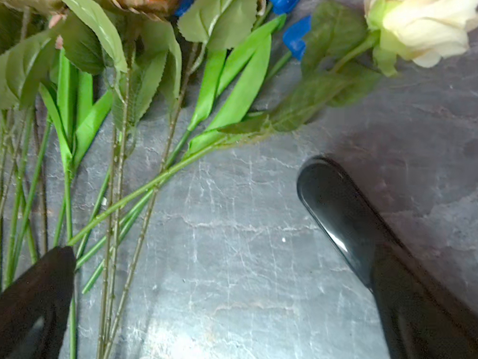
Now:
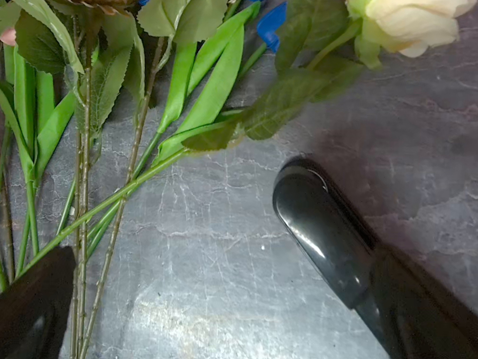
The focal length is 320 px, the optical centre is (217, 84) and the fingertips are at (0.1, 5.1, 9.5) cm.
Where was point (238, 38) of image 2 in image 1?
[265, 46]
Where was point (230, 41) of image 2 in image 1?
[257, 48]
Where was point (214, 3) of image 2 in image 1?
[244, 14]
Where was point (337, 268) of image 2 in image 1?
[355, 259]
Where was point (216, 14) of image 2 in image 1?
[245, 24]
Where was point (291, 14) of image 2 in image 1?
[316, 24]
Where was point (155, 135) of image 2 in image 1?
[185, 133]
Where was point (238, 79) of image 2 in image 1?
[264, 83]
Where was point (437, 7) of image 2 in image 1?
[449, 20]
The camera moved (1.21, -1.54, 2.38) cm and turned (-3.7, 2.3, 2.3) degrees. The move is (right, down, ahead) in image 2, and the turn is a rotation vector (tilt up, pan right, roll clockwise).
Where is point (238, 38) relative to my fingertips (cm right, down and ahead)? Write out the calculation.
In image 1: (265, 46)
Lens distortion: small
Without the rotation = (265, 46) rotated by (3.7, -2.3, -2.3) degrees = (250, 23)
Shift in y = 23 - 38 = -15 px
Pixels from centre = 23 - 84 = -61 px
Depth = (focal length * move down - pixels from centre * move ahead) / shift = (320 * (-1.54) - (-61) * 2.38) / (-15) = (-492.8 - (-145.18)) / (-15) = -347.62 / (-15) = 23.2 cm
Right of the camera ~ 1.5 cm
Down from the camera ~ -3.1 cm
From the fingertips = (right, down, depth) - fingertips = (1.5, -3.1, 23.2) - (0.1, 5.1, 9.5) = (1.4, -8.2, 13.7) cm
If I closed now, would that point be between the fingertips? no
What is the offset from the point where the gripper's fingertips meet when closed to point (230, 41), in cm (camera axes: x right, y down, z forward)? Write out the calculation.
In image 1: (257, 48)
Lens distortion: small
Without the rotation = (257, 48) rotated by (3.7, -2.3, -2.3) degrees = (242, 26)
Shift in y = 26 - 41 = -15 px
Pixels from centre = 26 - 84 = -58 px
Depth = (focal length * move down - pixels from centre * move ahead) / shift = (320 * (-1.54) - (-58) * 2.38) / (-15) = (-492.8 - (-138.04)) / (-15) = -354.76 / (-15) = 23.7 cm
Right of the camera ~ 0.9 cm
Down from the camera ~ -2.9 cm
From the fingertips = (right, down, depth) - fingertips = (0.9, -2.9, 23.7) - (0.1, 5.1, 9.5) = (0.8, -8.0, 14.2) cm
If I closed now, would that point be between the fingertips? no
